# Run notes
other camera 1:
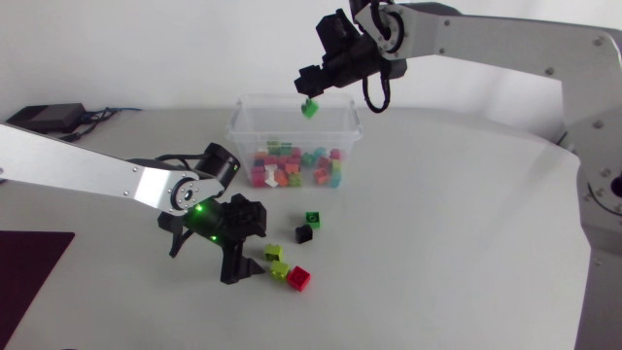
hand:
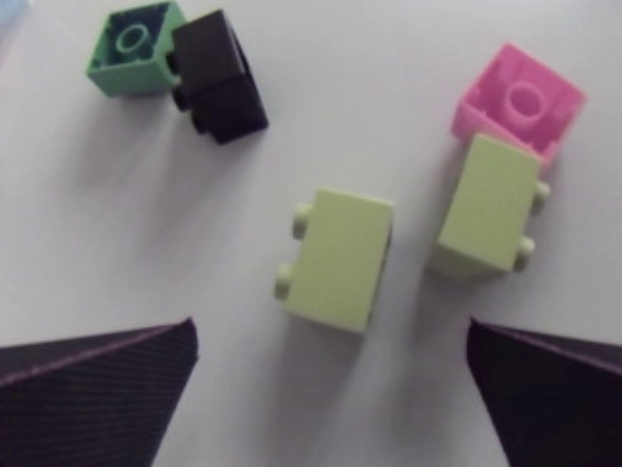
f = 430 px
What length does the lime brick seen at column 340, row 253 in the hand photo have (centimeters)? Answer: Looks like 3.1 cm.
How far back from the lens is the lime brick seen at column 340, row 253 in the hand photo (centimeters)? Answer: Approximately 9.9 cm.
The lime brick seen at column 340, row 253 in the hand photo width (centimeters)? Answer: About 2.0 cm.
